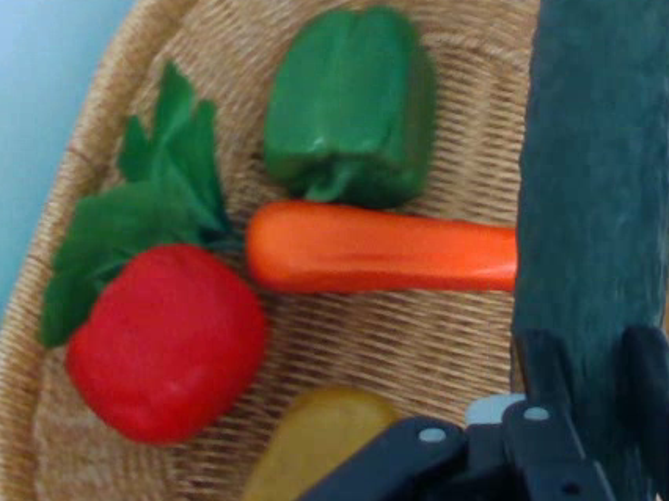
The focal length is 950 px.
Tell me the width of the red fruit in the real world.
0.07 meters
Depth estimate for the cucumber, please.
0.19 meters
Could you work out the distance between the red fruit seen at [165, 341] and the cucumber seen at [605, 168]?
0.24 meters
